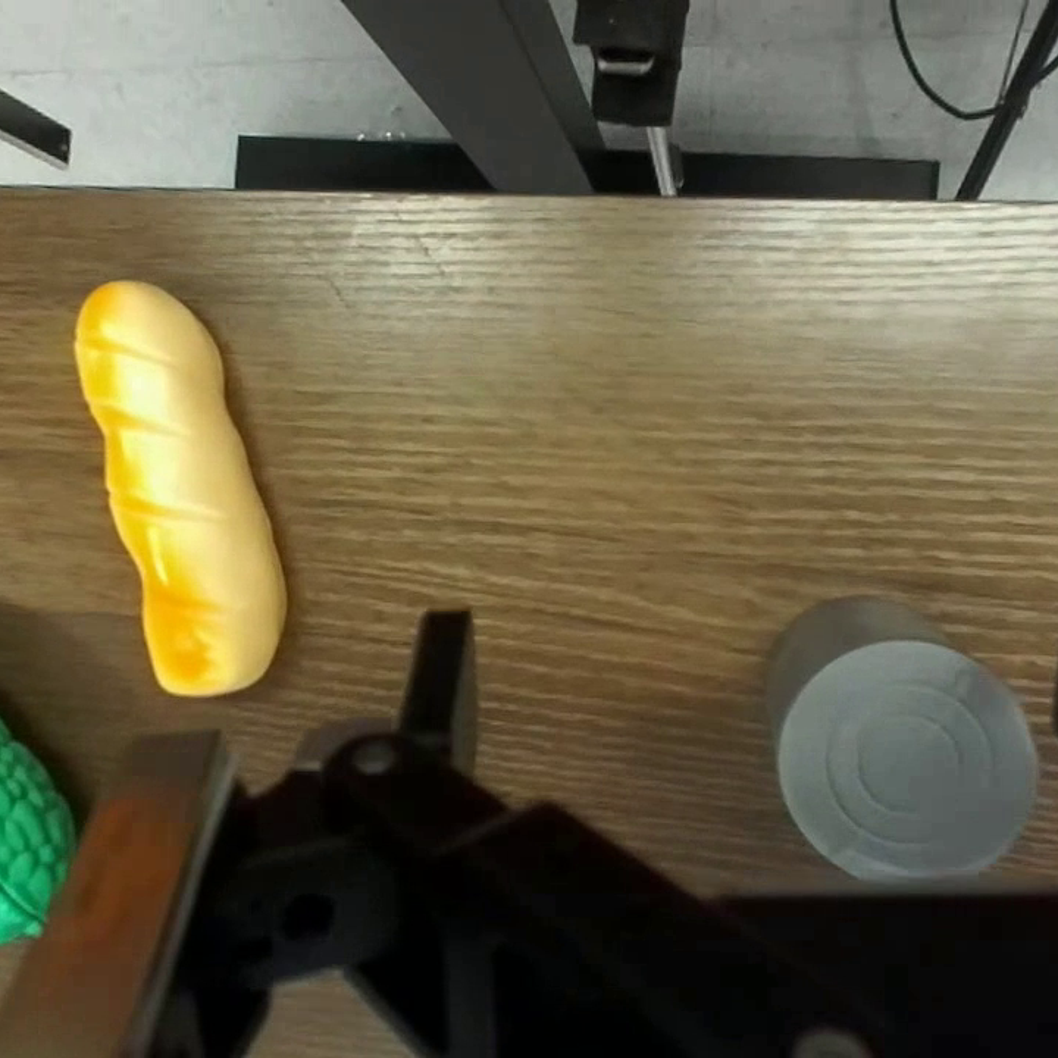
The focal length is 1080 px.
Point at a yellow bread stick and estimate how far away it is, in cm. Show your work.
Location: (184, 494)
Opposite edges: (128, 283), (236, 689)
Span in the image = sqrt((236 - 128)**2 + (689 - 283)**2) = 420 px
Actual span ~ 10.1 cm
Depth = focal length * actual span / span in the image = 1080 * 10.1 / 420 = 26.0 cm
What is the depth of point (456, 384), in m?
0.268
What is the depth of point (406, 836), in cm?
10.1
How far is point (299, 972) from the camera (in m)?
0.117
